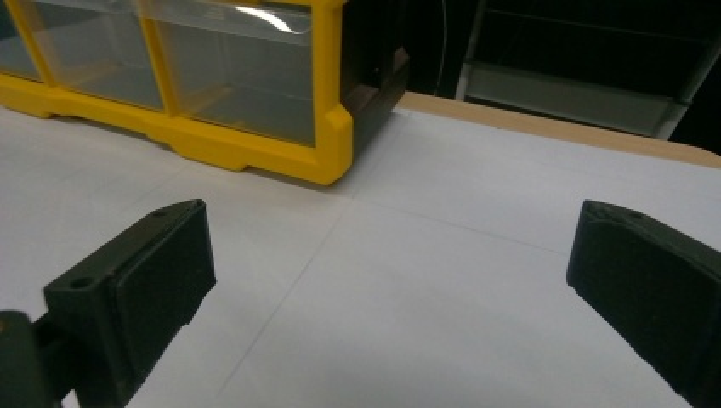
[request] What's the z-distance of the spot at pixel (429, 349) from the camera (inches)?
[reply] 6.1 inches.
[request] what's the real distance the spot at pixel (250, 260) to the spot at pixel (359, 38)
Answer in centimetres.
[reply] 13.9 centimetres.
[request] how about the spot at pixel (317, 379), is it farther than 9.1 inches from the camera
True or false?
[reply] False.
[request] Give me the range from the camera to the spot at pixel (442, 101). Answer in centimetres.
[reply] 42.3 centimetres.
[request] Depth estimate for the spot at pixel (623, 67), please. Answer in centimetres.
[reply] 126.7 centimetres.
